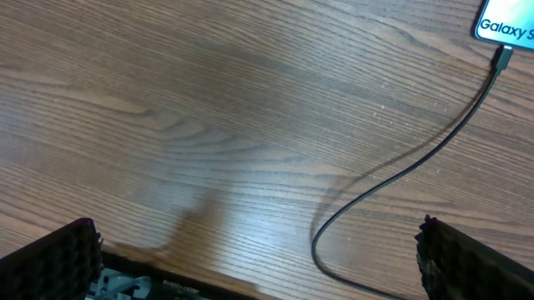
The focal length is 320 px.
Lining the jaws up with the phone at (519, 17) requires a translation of 25.5 centimetres to the right and 3.5 centimetres up.
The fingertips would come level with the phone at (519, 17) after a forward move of 24.1 centimetres.
